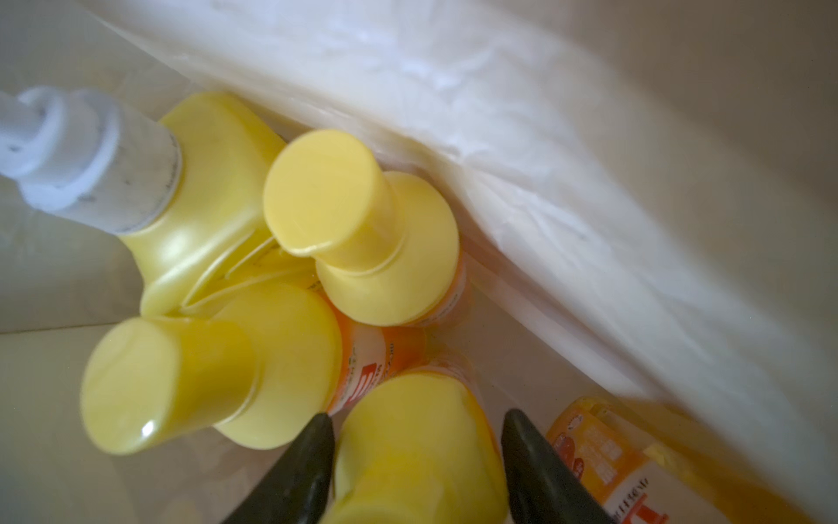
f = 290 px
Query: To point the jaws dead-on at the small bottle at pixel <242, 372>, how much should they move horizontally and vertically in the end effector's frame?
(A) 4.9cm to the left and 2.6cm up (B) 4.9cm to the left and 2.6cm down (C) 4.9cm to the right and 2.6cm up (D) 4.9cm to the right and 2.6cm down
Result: A
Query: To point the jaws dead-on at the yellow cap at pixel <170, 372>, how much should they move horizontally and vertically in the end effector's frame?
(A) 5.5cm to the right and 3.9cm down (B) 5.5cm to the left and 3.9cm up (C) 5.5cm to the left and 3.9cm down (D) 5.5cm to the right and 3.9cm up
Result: B
